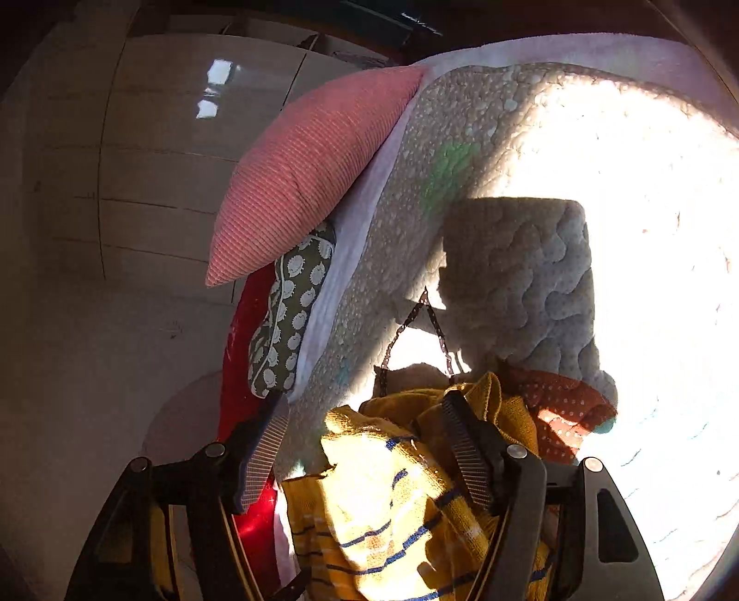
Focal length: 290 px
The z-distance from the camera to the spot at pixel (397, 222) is 28.2 cm.
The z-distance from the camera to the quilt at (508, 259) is 14.4 cm.
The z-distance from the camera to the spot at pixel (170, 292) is 195.5 cm.
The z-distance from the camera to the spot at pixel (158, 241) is 162.8 cm.
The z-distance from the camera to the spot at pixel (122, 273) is 161.6 cm.
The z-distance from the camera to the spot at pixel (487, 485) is 6.5 cm.
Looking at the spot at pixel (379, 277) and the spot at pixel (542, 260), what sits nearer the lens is the spot at pixel (542, 260).
